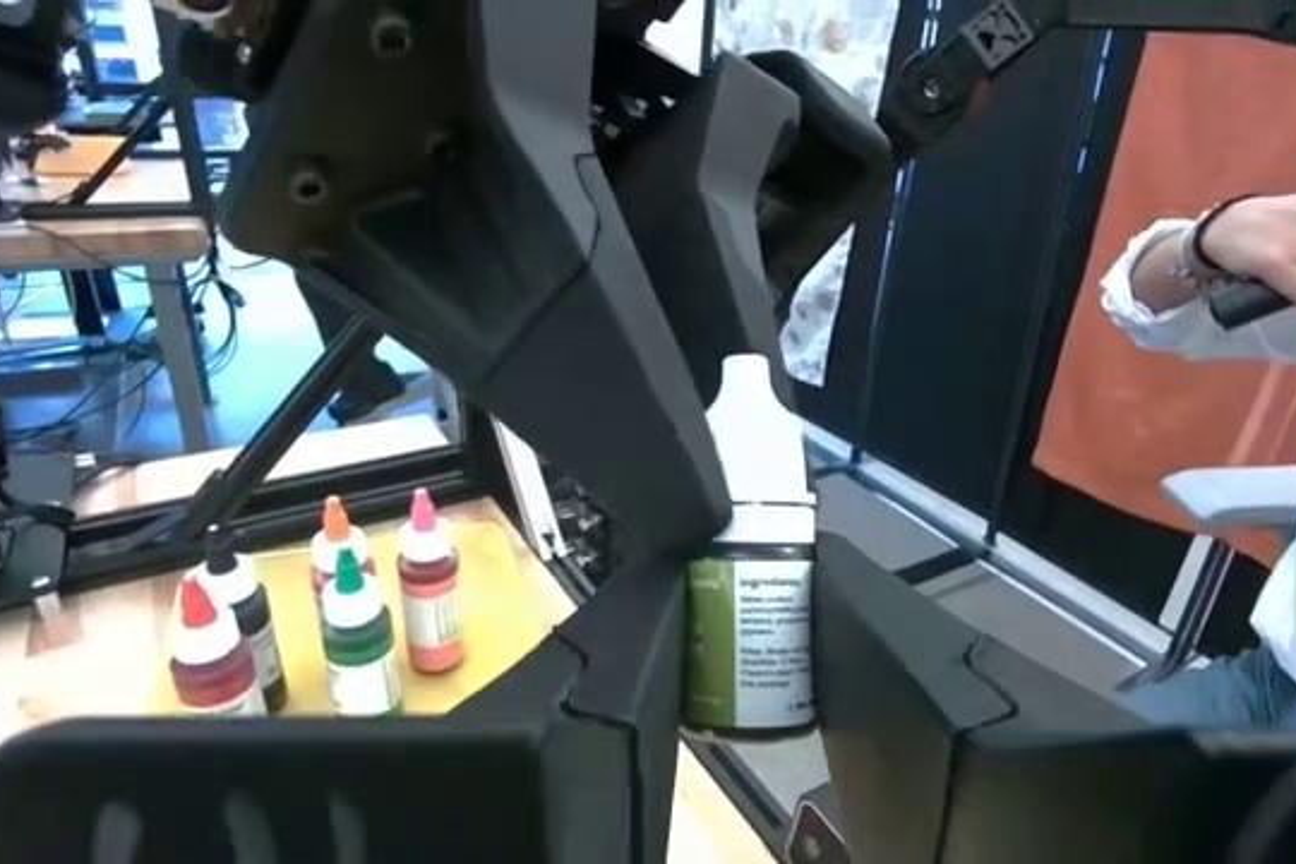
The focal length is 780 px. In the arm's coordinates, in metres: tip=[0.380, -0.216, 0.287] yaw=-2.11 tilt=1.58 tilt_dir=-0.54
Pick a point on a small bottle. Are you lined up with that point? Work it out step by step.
Small bottle: pixel (752, 589)
Where the gripper would land if lowered vertically: (751, 575)
Gap right in the image ≈ -0.001 m
Gap up in the image ≈ -0.012 m
Image right, in the arm's axes = (cos(yaw), sin(yaw)) = (cos(-2.11), sin(-2.11)) = (-0.513, -0.858)
Image up, in the arm's axes = (-sin(yaw), cos(yaw)) = (0.858, -0.513)
Move = gap right · image right + gap up · image up = -0.001 · (-0.513, -0.858) + (-0.012) · (0.858, -0.513) = (-0.010, 0.007) m
New position = tip + move = (0.380, -0.216) + (-0.010, 0.007) = (0.370, -0.209) m
Distance to move = √((-0.010)² + 0.007²) = 0.012 m
Lined up (within 0.02 m)? 0.012 < 0.02, so yes
